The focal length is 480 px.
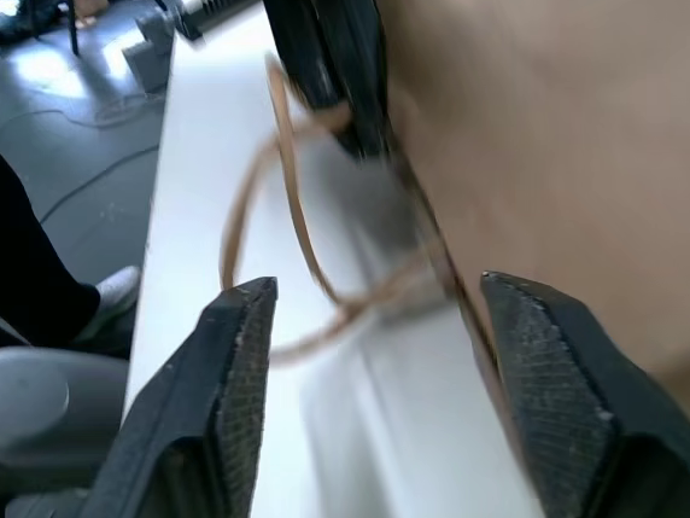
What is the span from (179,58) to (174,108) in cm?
7.1

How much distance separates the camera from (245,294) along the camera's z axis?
8.8cm

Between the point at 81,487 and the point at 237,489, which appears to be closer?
the point at 237,489

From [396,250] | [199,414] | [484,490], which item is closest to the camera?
[199,414]

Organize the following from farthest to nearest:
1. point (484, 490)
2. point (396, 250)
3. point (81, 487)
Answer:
point (81, 487), point (396, 250), point (484, 490)

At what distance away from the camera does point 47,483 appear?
0.321 meters

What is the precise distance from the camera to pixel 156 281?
206mm

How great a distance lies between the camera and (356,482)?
141mm

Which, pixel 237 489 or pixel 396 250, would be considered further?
pixel 396 250

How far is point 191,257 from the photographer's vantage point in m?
0.212

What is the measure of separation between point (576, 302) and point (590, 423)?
0.076 ft

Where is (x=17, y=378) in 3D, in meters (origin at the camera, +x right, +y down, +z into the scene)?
(-0.223, 0.081, 0.316)

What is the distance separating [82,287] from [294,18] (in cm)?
104.9

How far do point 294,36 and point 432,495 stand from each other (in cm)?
14.2

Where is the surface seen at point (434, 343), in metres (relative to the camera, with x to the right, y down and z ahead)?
(0.031, 0.029, 0.165)

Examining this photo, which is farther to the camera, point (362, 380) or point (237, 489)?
point (362, 380)

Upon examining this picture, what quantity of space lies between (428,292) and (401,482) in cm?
6.6

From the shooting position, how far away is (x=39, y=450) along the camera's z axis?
12.20 inches

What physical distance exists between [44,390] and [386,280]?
0.911ft

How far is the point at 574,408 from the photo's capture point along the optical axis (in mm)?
68

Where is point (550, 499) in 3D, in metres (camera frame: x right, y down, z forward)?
(0.032, 0.037, 0.075)

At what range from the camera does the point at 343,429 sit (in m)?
0.151

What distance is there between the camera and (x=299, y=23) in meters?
0.145
